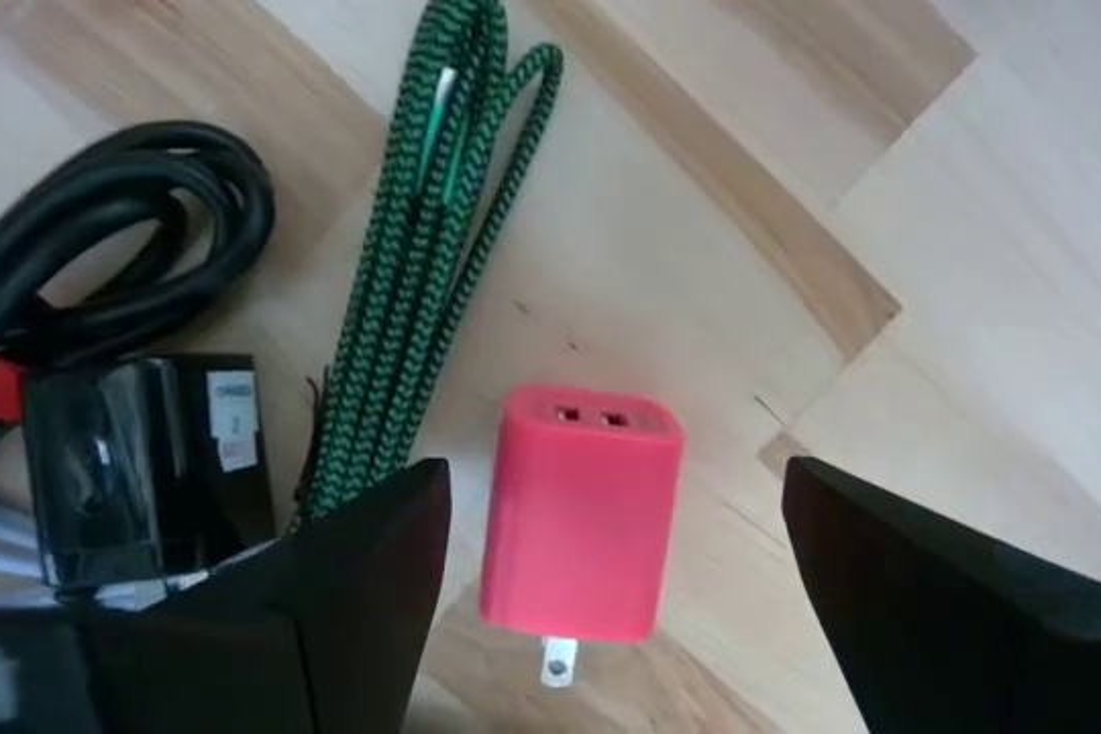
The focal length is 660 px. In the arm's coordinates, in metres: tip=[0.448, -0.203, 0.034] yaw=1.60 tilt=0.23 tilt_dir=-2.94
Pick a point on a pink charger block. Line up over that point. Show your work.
Pink charger block: at (575, 508)
Going straight down, the gripper lands at: (623, 484)
Gap right in the picture ~ -0.007 m
Gap up in the picture ~ -0.005 m
Picture right, in the arm's axes = (cos(yaw), sin(yaw)) = (cos(1.60), sin(1.60)) = (-0.029, 1.000)
Picture up, in the arm's axes = (-sin(yaw), cos(yaw)) = (-1.000, -0.029)
Move = gap right * picture right + gap up * picture up = -0.007 * (-0.029, 1.000) + (-0.005) * (-1.000, -0.029) = (0.005, -0.007) m
Goal = tip + move = (0.448, -0.203) + (0.005, -0.007) = (0.453, -0.210) m
Length of the move = sqrt(0.005**2 + (-0.007)**2) = 0.009 m
Lined up to begin with (within 0.02 m)? 0.009 < 0.02, so yes
